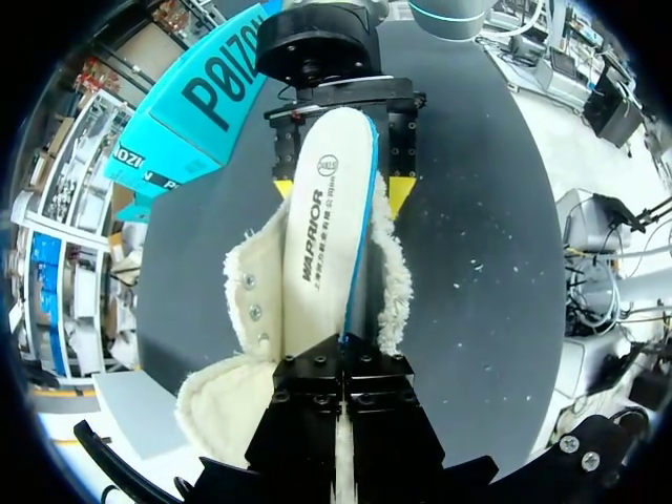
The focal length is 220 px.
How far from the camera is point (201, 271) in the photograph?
0.24 m

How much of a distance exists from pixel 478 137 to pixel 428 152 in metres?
0.07

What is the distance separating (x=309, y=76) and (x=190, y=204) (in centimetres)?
25.8

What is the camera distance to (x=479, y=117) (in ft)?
0.60

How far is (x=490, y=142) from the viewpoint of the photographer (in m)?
0.17

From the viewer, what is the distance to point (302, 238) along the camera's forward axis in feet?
0.39

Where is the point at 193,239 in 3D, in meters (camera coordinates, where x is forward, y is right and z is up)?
(0.254, -0.202, 0.024)

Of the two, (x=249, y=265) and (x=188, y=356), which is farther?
(x=188, y=356)

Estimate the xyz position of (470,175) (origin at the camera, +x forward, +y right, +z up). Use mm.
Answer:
(176, 123, 78)

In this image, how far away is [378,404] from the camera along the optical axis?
0.209ft

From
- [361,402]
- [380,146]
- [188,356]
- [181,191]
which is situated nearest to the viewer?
[361,402]

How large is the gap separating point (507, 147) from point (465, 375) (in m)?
0.23

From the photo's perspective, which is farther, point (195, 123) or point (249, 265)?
point (195, 123)

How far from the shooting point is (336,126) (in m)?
0.12

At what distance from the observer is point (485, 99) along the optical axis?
184mm

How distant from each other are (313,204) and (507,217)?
0.17 meters

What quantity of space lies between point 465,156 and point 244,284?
22.0 centimetres

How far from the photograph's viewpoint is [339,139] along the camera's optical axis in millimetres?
115

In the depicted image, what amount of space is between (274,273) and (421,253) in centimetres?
11.9

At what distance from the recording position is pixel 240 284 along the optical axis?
10.1cm

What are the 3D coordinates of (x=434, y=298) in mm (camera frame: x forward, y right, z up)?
(167, 75, -33)

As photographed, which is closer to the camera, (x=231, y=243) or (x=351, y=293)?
(x=351, y=293)

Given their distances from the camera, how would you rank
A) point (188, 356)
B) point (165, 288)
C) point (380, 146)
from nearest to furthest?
point (380, 146)
point (188, 356)
point (165, 288)
